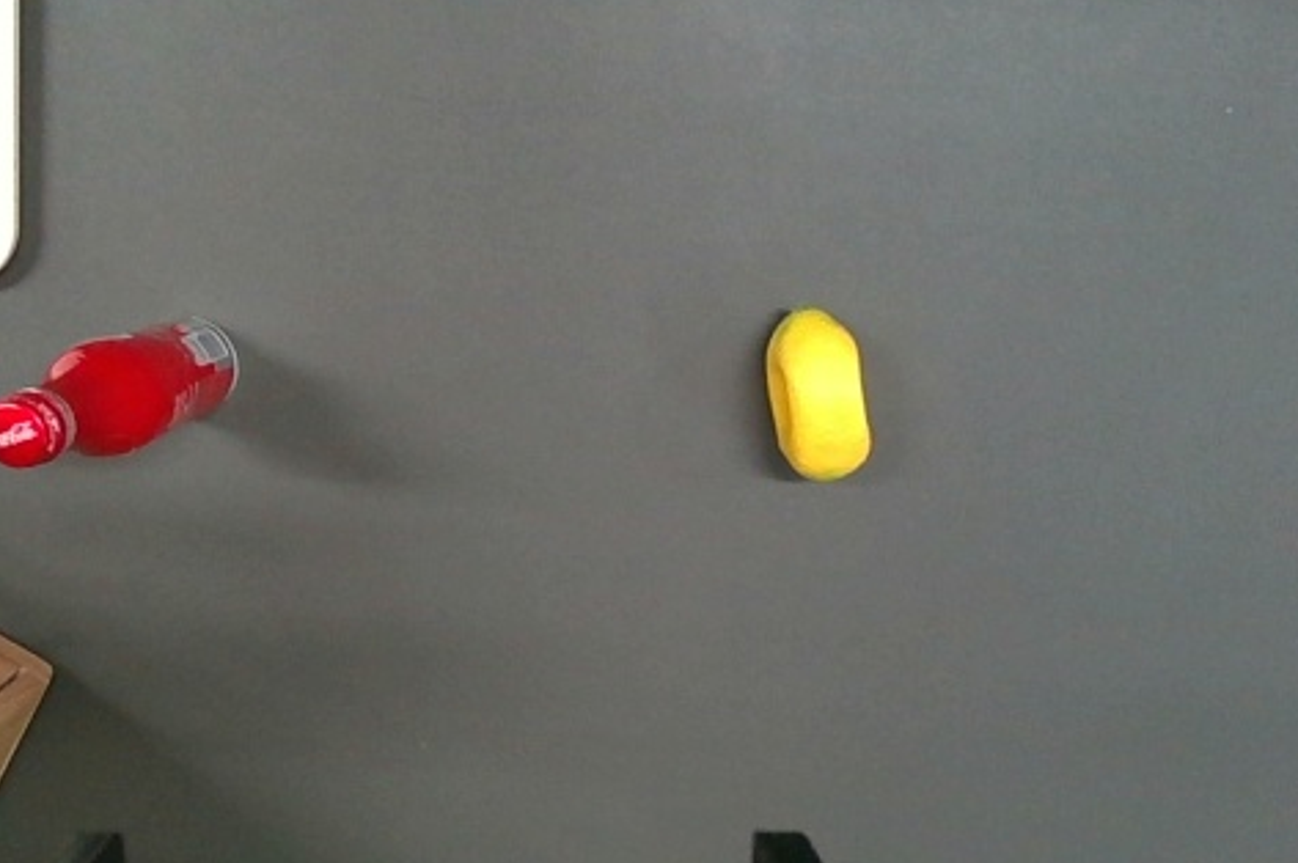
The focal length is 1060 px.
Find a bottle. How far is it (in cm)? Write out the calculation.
Location: (111, 394)
Edges: (95, 338), (120, 451)
Span in pixels = sqrt((120 - 95)**2 + (451 - 338)**2) = 116 px
Real span ~ 5.2 cm
Depth = focal length * real span / span in pixels = 1060 * 5.2 / 116 = 47.5 cm
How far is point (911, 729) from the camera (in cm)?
58.8
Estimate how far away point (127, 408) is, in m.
0.44
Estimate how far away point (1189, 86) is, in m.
0.50
